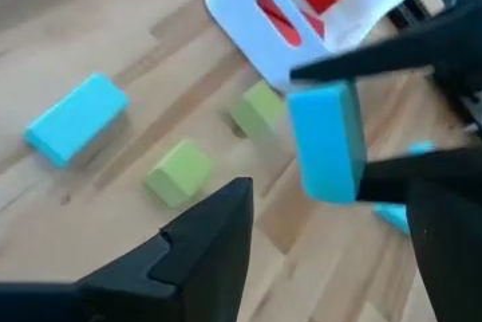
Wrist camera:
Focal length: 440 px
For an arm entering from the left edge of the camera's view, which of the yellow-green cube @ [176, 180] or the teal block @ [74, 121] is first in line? the teal block
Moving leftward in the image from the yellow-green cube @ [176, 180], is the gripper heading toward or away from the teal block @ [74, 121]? toward
